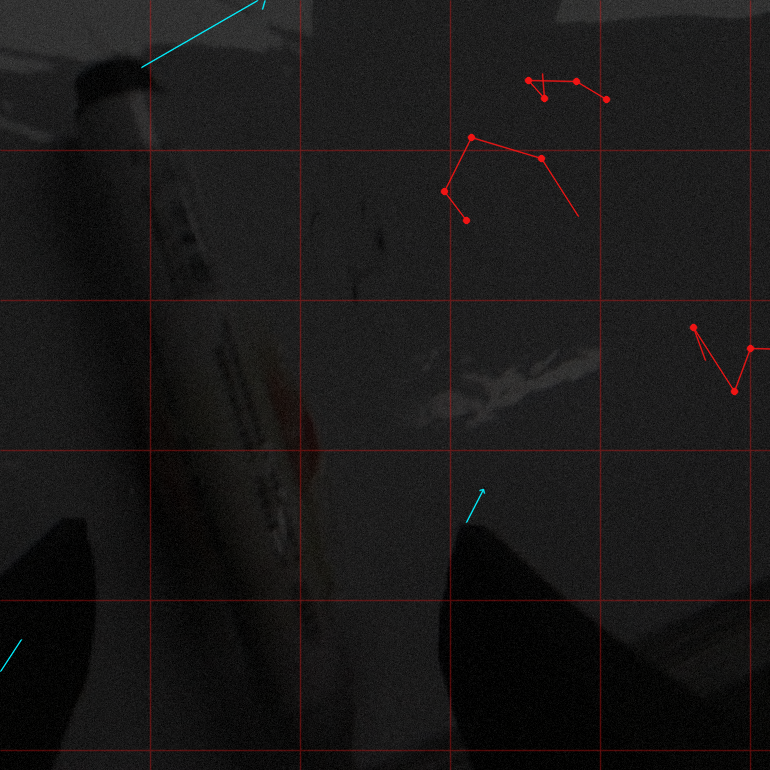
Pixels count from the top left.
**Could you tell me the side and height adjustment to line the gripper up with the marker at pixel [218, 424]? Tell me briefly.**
Roughly 0.8 cm to the left and 1.8 cm up.

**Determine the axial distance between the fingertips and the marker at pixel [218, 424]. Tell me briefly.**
About 1.5 cm along the axis.

